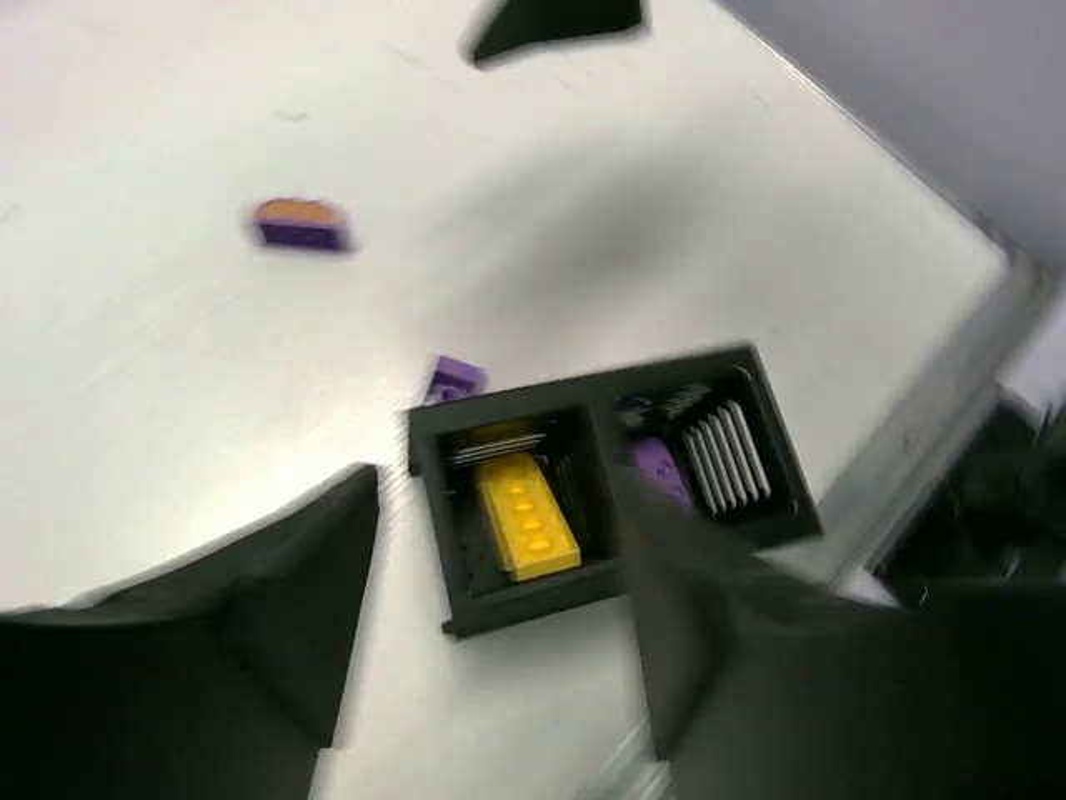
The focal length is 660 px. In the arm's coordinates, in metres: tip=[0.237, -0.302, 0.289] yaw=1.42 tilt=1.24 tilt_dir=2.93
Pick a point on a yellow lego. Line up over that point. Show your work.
Yellow lego: pixel (535, 540)
Spot straight below the gripper: (446, 560)
Error right in the picture ≈ 0.046 m
Error up in the picture ≈ 0.013 m
Picture right, in the arm's axes = (cos(yaw), sin(yaw)) = (cos(1.42), sin(1.42)) = (0.150, 0.989)
Picture up, in the arm's axes = (-sin(yaw), cos(yaw)) = (-0.989, 0.150)
Move = error right × picture right + error up × picture up = 0.046 × (0.150, 0.989) + 0.013 × (-0.989, 0.150) = (-0.006, 0.047) m
Target = tip + move = (0.237, -0.302) + (-0.006, 0.047) = (0.231, -0.255) m
Length of the move = √((-0.006)² + 0.047²) = 0.047 m
Lined up already (within 0.02 m)? 0.047 ≥ 0.02, so no
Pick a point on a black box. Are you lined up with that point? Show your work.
Black box: pixel (578, 425)
Spot straight below the gripper: (446, 560)
Error right in the picture ≈ 0.065 m
Error up in the picture ≈ 0.071 m
Picture right, in the arm's axes = (cos(yaw), sin(yaw)) = (cos(1.42), sin(1.42)) = (0.150, 0.989)
Picture up, in the arm's axes = (-sin(yaw), cos(yaw)) = (-0.989, 0.150)
Move = error right × picture right + error up × picture up = 0.065 × (0.150, 0.989) + 0.071 × (-0.989, 0.150) = (-0.060, 0.075) m
Target = tip + move = (0.237, -0.302) + (-0.060, 0.075) = (0.177, -0.227) m
Length of the move = √((-0.060)² + 0.075²) = 0.096 m
Lined up (within 0.02 m)? 0.096 ≥ 0.02, so no
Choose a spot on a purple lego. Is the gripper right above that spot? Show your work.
Purple lego: pixel (650, 454)
Spot straight below the gripper: (446, 560)
Error right in the picture ≈ 0.122 m
Error up in the picture ≈ 0.072 m
Picture right, in the arm's axes = (cos(yaw), sin(yaw)) = (cos(1.42), sin(1.42)) = (0.150, 0.989)
Picture up, in the arm's axes = (-sin(yaw), cos(yaw)) = (-0.989, 0.150)
Move = error right × picture right + error up × picture up = 0.122 × (0.150, 0.989) + 0.072 × (-0.989, 0.150) = (-0.053, 0.131) m
Target = tip + move = (0.237, -0.302) + (-0.053, 0.131) = (0.184, -0.171) m
Length of the move = √((-0.053)² + 0.131²) = 0.141 m
Lined up (within 0.02 m)? 0.141 ≥ 0.02, so no
